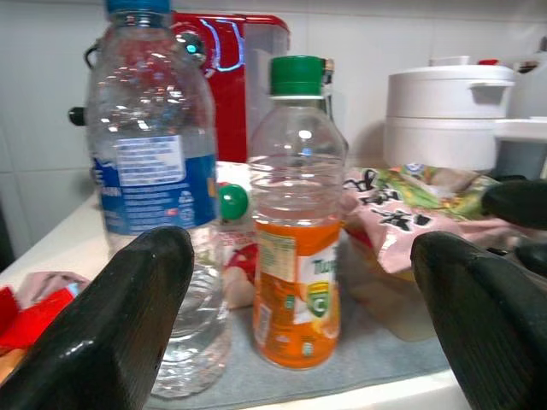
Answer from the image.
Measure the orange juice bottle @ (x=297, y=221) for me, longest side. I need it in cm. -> About 18 cm.
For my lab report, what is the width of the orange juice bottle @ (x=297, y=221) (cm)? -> Approximately 5 cm.
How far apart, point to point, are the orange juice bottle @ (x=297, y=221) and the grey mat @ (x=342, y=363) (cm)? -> approx 10 cm
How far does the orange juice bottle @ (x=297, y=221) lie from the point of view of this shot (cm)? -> The orange juice bottle @ (x=297, y=221) sits about 19 cm away.
